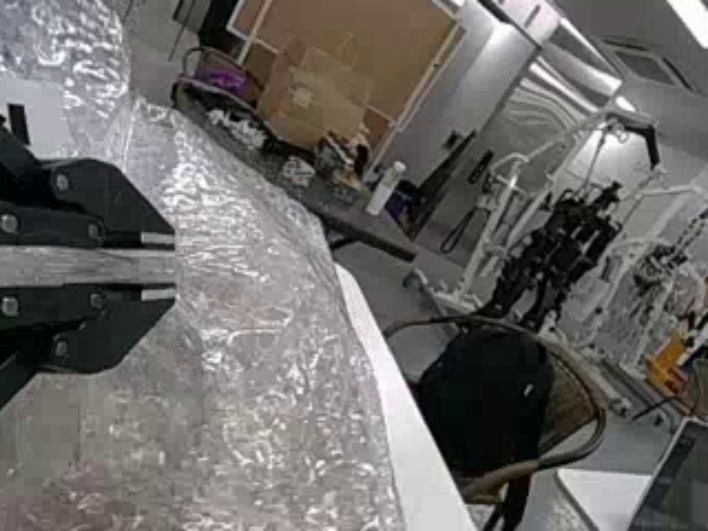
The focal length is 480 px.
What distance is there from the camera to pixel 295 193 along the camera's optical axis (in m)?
1.313

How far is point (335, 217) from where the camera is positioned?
133.9cm

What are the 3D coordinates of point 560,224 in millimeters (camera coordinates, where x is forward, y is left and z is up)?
(2769, -1210, 239)

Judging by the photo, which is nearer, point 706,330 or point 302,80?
point 302,80

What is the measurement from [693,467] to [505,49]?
4832mm

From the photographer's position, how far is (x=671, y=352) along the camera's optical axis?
5430 mm

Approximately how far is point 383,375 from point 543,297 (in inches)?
106.19

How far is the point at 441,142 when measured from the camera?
5.208m

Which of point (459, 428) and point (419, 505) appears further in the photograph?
point (459, 428)

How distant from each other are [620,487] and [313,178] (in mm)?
1136

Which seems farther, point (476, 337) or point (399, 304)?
point (399, 304)

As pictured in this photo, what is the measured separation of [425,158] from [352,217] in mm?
4016

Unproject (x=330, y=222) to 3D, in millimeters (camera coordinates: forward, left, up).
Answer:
(1334, 64, 119)

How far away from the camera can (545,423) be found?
1.278 meters

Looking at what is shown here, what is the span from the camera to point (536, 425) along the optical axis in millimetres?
1204

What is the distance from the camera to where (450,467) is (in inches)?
48.44

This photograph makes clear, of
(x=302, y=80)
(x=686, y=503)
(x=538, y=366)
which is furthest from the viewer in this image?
(x=302, y=80)

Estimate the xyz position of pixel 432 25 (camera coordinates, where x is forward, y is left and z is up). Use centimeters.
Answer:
(333.8, -55.2, 168.8)

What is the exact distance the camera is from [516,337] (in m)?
1.279

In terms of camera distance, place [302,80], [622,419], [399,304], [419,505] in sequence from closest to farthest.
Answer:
[419,505]
[302,80]
[399,304]
[622,419]

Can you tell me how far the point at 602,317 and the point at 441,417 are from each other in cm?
385.8

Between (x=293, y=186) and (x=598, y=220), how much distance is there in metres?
2.184

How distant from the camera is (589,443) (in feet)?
3.683
